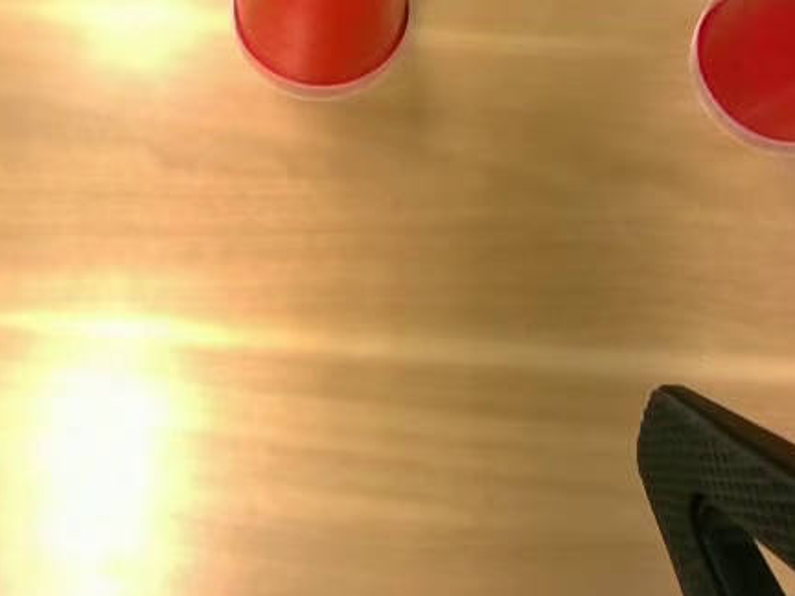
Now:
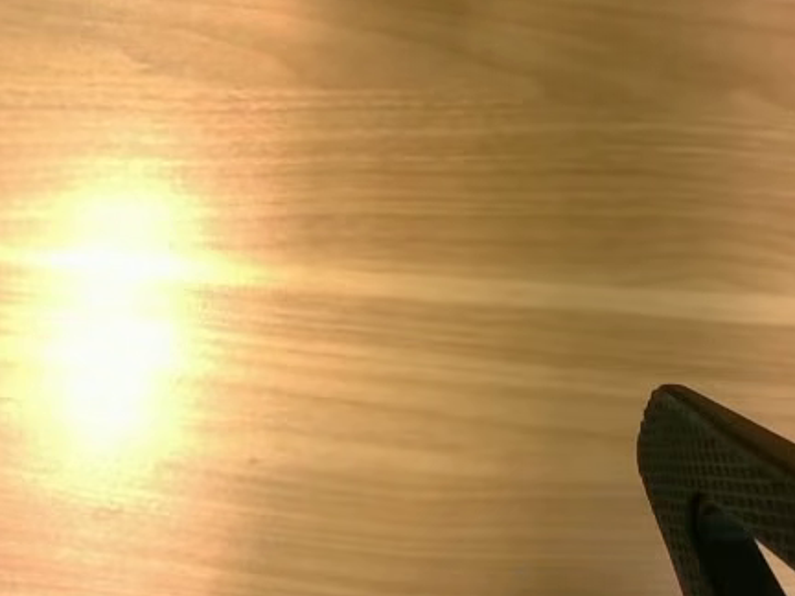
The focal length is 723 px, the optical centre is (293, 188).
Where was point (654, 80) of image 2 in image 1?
[580, 173]
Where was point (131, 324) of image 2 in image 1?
[146, 383]
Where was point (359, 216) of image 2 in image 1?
[344, 286]
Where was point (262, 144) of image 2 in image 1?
[262, 226]
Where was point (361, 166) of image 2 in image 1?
[345, 244]
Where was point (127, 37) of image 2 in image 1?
[153, 139]
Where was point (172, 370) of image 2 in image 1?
[181, 425]
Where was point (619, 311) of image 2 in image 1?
[569, 369]
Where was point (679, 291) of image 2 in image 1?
[619, 350]
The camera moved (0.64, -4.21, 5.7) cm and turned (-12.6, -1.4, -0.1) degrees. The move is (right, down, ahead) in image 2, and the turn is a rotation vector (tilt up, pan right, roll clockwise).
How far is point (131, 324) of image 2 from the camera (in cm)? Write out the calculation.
Same point in image 1: (146, 383)
Lens distortion: small
Corrected for the turn = (146, 383) rotated by (12.6, 1.4, 0.1) degrees = (169, 219)
Shift in y = 219 - 324 = -105 px
Pixels from centre = 219 - 188 = 31 px
Depth = (focal length * move down - pixels from centre * move ahead) / shift = (723 * (-4.21) - 31 * 5.7) / (-105) = (-3043.83 - 176.7) / (-105) = -3220.53 / (-105) = 30.7 cm
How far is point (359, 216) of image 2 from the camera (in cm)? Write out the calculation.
Same point in image 1: (344, 286)
Lens distortion: small
Corrected for the turn = (344, 286) rotated by (12.6, 1.4, 0.1) degrees = (361, 126)
Shift in y = 126 - 216 = -90 px
Pixels from centre = 126 - 188 = -62 px
Depth = (focal length * move down - pixels from centre * move ahead) / shift = (723 * (-4.21) - (-62) * 5.7) / (-90) = (-3043.83 - (-353.4)) / (-90) = -2690.43 / (-90) = 29.9 cm
